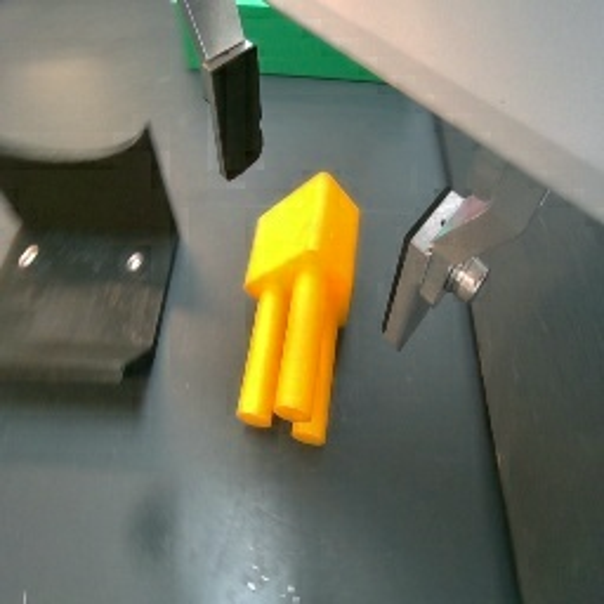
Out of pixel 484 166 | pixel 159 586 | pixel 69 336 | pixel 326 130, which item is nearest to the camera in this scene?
pixel 484 166

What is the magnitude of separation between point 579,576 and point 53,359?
26.5 centimetres

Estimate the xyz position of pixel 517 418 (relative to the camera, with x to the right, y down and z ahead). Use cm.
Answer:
(12.0, 4.7, 19.7)

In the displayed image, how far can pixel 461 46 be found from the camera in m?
0.062

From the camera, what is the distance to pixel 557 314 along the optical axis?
0.197 meters

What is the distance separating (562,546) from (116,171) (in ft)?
0.930

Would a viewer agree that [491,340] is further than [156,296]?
No

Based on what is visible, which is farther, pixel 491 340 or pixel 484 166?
pixel 491 340

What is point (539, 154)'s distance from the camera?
0.061 metres

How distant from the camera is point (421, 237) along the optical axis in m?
0.110

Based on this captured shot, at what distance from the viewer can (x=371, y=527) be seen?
193 millimetres

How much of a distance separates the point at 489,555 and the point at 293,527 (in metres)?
0.101

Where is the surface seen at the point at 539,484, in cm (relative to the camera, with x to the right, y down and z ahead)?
(12.1, 6.8, 18.0)

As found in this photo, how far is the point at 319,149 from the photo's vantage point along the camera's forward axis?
0.316 m

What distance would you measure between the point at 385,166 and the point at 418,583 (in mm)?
229

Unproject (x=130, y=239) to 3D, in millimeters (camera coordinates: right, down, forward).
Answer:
(-119, -34, 265)

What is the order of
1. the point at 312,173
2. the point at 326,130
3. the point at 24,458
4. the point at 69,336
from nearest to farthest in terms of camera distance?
the point at 24,458
the point at 69,336
the point at 312,173
the point at 326,130

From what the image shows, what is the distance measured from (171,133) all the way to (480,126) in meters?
0.310

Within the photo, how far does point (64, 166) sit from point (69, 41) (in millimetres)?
234

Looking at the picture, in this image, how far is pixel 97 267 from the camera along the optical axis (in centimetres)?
25.5

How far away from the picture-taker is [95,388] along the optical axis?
22.6 centimetres

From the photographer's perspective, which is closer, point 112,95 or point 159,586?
point 159,586

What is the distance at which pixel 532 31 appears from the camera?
55mm
